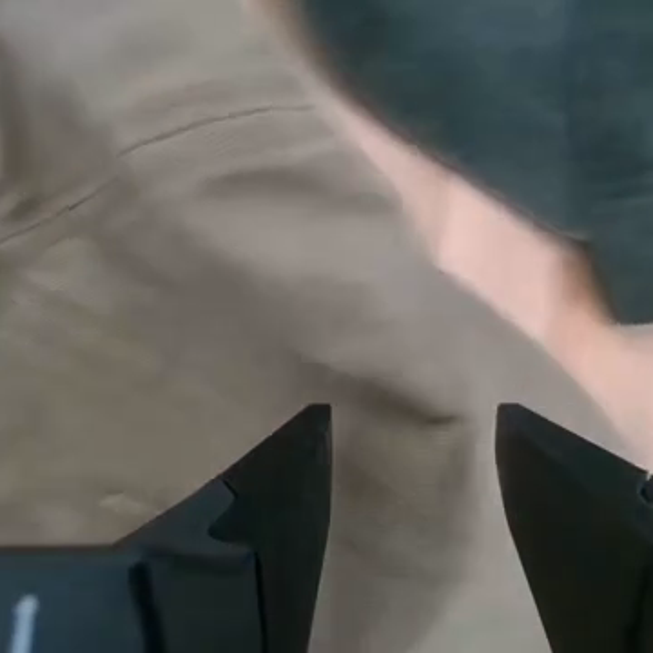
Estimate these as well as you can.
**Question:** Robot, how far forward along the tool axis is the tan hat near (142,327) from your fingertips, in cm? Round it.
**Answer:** 4 cm

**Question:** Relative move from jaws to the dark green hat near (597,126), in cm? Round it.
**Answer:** 7 cm right; 5 cm up; 12 cm forward

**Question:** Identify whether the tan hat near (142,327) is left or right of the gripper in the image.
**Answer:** left

